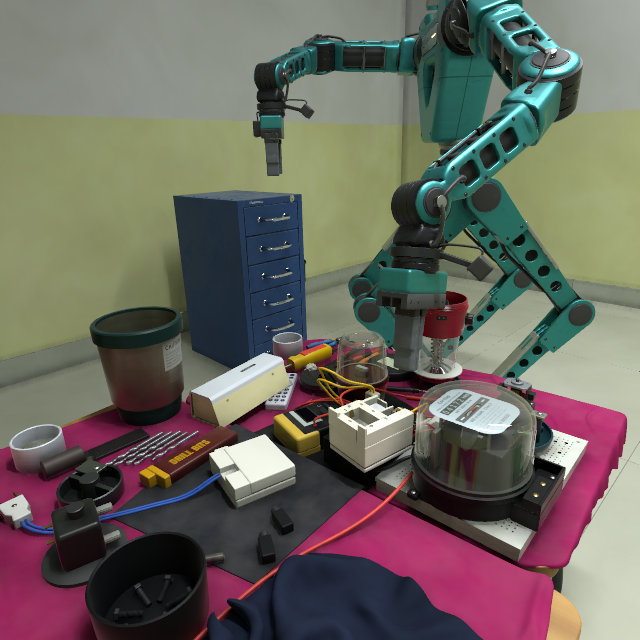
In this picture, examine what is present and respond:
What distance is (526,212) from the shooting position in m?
2.599

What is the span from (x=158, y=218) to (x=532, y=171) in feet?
6.217

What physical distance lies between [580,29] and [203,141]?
5.912 ft

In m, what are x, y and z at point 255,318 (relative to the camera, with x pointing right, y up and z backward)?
(-0.224, 0.005, -1.672)

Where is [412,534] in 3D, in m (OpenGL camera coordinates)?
(0.097, -0.225, -0.505)

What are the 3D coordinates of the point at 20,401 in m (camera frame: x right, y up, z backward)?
(-0.998, -0.272, -1.604)

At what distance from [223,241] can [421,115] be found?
752 millimetres

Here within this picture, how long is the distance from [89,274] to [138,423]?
1.325m

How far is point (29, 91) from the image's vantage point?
62.30 inches

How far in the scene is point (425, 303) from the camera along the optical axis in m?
0.625

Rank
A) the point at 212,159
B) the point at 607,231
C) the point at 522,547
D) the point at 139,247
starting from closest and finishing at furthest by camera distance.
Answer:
the point at 522,547 → the point at 139,247 → the point at 212,159 → the point at 607,231

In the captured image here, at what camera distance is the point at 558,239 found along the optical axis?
251.9 centimetres

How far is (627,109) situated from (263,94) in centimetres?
189.3

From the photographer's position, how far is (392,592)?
1.430 ft

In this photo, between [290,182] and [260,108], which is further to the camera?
[290,182]

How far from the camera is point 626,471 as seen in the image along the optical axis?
118.0 centimetres

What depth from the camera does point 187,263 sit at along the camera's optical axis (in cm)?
183.3

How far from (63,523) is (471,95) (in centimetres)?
107.9

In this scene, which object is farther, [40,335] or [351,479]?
[40,335]

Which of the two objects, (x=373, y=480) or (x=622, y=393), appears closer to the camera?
(x=373, y=480)

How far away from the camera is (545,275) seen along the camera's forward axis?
1129mm

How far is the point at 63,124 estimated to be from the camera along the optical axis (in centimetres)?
167.3

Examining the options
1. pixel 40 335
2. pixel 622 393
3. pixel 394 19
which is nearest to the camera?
pixel 622 393
